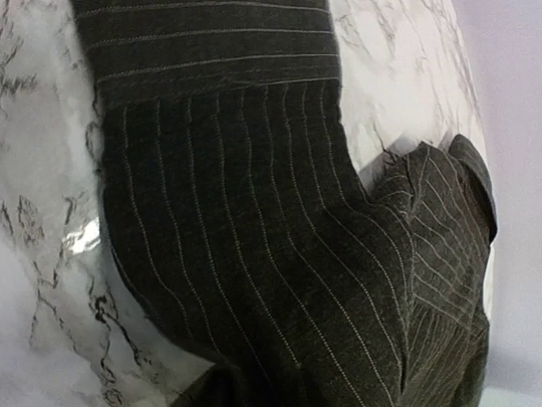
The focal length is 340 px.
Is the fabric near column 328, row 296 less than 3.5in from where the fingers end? Yes.
